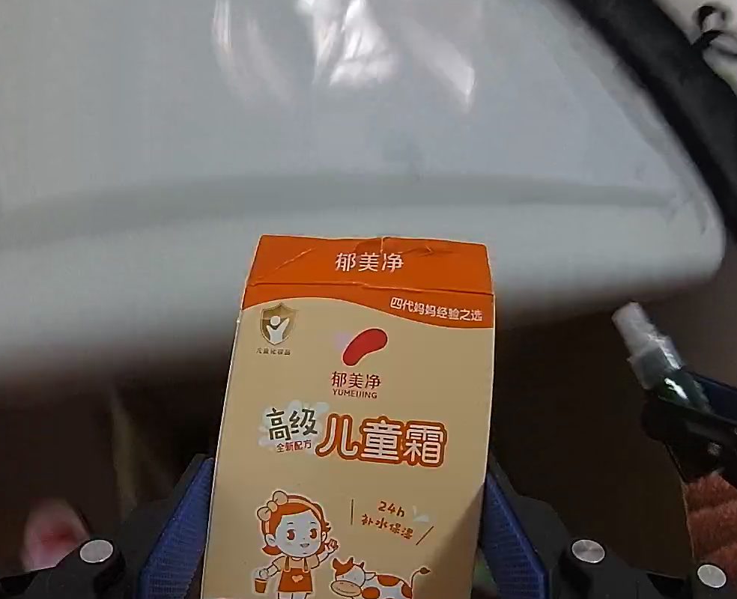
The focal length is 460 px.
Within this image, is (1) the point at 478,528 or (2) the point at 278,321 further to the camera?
(2) the point at 278,321

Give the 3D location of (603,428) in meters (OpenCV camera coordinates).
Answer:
(0.210, 0.109, 0.360)

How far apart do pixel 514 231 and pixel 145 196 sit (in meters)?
0.20

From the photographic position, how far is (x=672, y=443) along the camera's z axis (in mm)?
163

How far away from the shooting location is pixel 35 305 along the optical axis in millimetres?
160

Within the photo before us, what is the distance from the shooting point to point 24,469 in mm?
398

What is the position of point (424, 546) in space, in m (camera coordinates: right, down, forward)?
(0.013, 0.055, 0.092)

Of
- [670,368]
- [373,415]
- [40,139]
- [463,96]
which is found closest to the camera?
[373,415]

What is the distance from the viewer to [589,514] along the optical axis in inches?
14.63

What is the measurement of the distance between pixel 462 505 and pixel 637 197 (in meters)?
0.32

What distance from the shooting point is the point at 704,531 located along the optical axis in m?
0.26

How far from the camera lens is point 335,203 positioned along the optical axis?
0.743 ft

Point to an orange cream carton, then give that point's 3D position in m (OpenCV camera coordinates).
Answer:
(353,447), at (-0.003, 0.034, 0.102)

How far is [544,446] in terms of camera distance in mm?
437

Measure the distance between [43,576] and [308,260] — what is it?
98 mm

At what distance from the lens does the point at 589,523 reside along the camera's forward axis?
1.208 ft

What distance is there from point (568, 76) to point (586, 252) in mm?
222

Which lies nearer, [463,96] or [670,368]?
[670,368]
